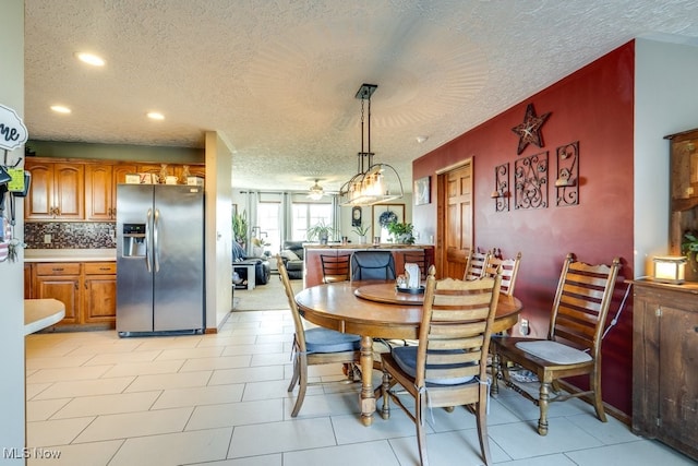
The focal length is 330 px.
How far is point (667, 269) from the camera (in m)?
1.88
